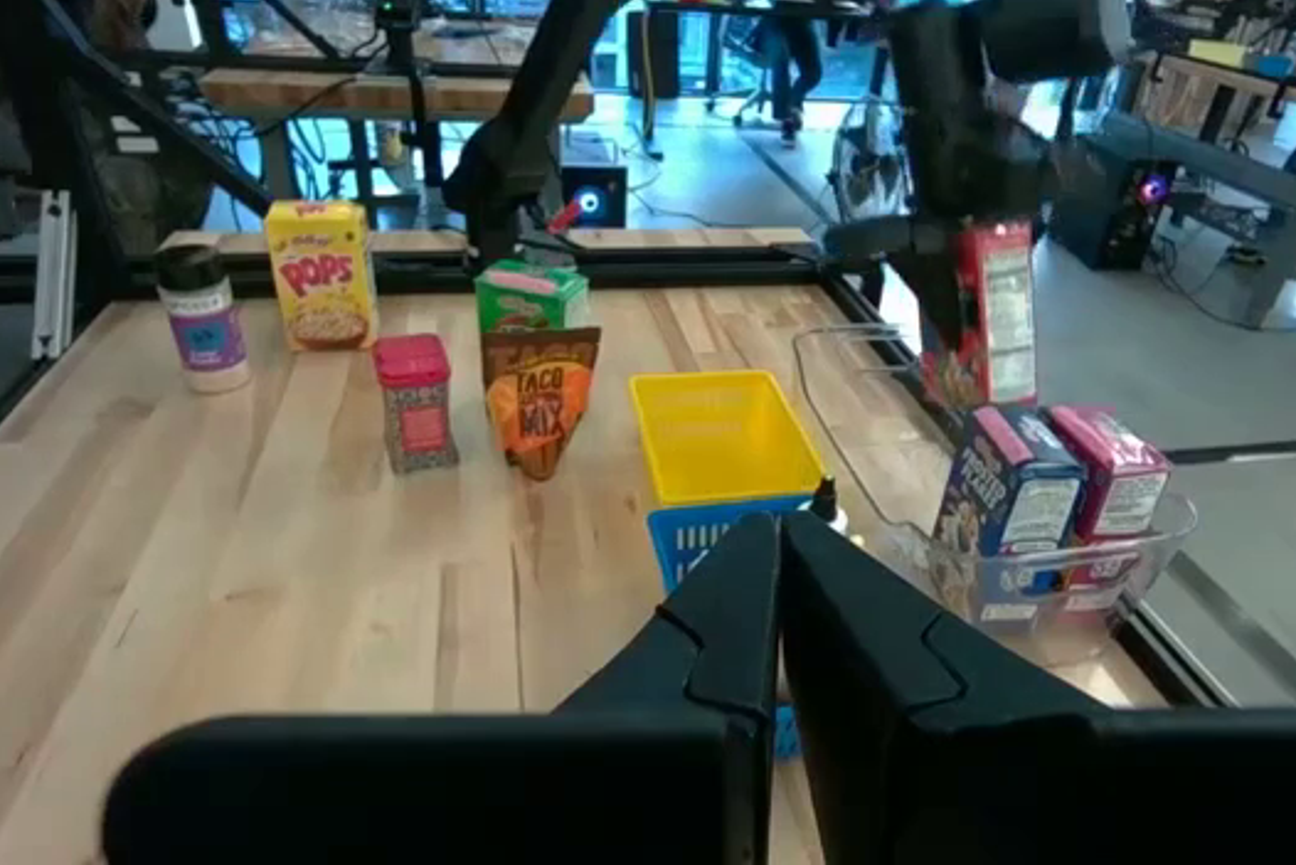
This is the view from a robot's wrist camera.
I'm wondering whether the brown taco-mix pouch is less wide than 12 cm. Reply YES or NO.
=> YES
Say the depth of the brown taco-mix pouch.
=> 54.5 cm
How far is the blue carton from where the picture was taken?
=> 42.2 cm
